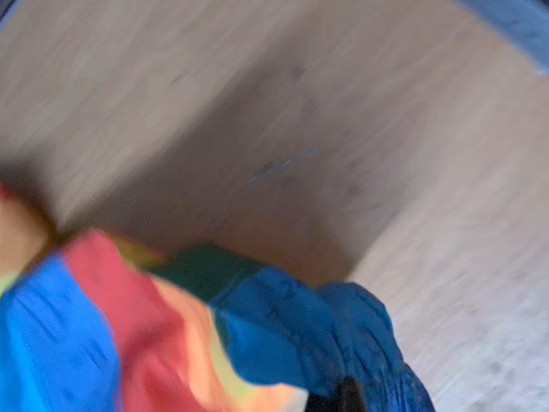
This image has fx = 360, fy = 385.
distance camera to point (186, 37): 13.0 in
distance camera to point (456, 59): 9.6 in
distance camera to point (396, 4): 10.4 in
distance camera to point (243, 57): 12.2 in
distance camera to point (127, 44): 14.0 in
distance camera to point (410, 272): 9.7 in
